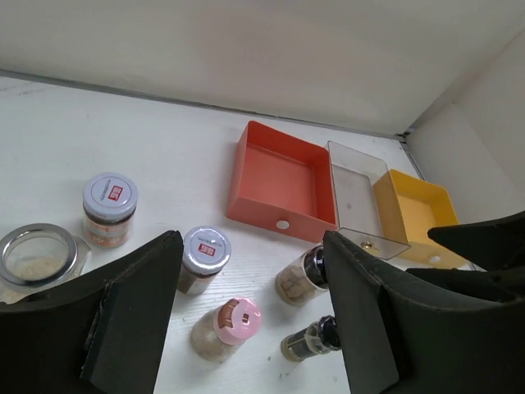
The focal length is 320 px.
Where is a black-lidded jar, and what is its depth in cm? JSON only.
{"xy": [317, 338], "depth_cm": 39.0}
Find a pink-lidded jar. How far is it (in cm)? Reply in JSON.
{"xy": [221, 332], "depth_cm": 35.1}
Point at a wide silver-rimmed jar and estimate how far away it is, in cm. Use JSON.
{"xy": [207, 254], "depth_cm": 38.9}
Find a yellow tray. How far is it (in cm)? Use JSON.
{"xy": [425, 204], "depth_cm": 81.4}
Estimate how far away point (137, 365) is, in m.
0.10
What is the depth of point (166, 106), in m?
0.63
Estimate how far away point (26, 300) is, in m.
0.07
